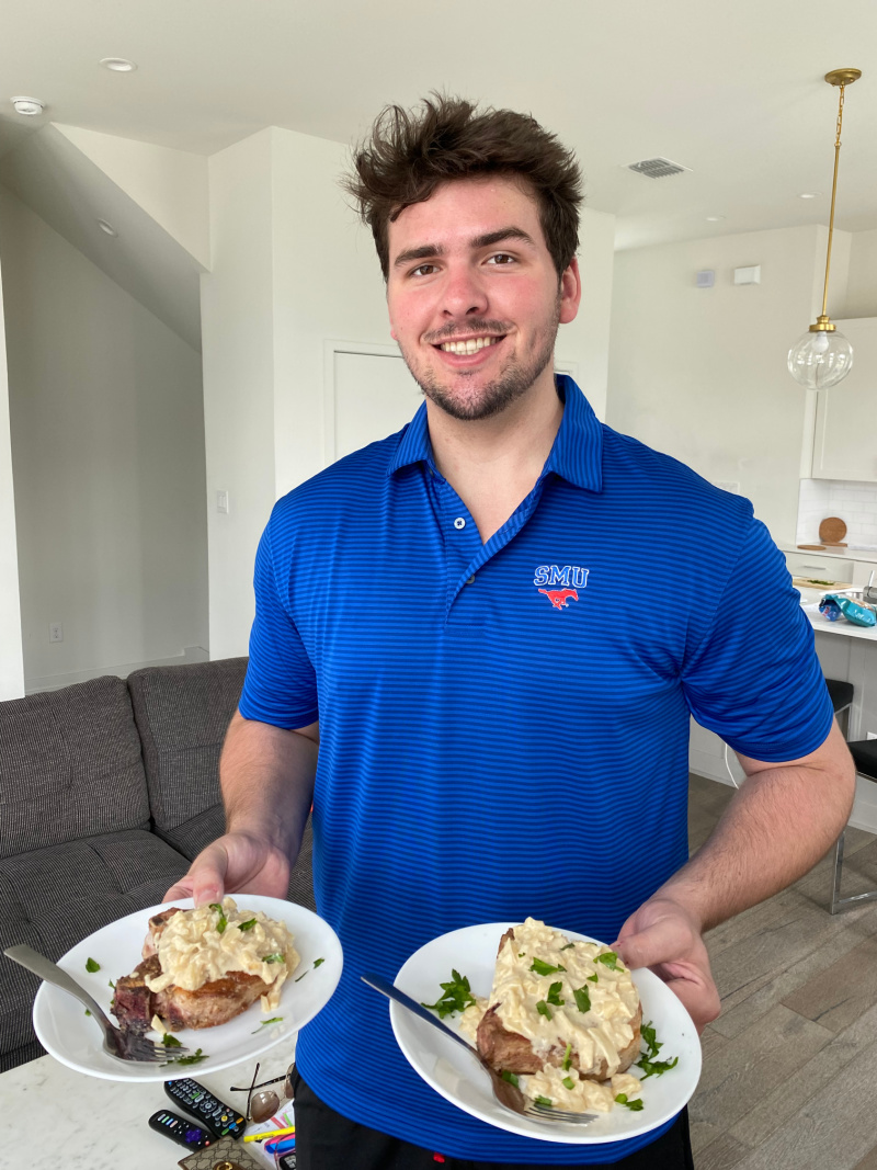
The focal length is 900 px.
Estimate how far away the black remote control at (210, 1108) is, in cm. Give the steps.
Edge pixels: (165, 1081), (240, 1136)
Physical size parallel to the image plane ≈ 16.1 cm
Apparent size = √((240 − 165)² + (1136 − 1081)²) = 93 px
Distance from the camera = focal length × physical size / apparent size = 900 × 16.1 / 93 = 155.8 cm
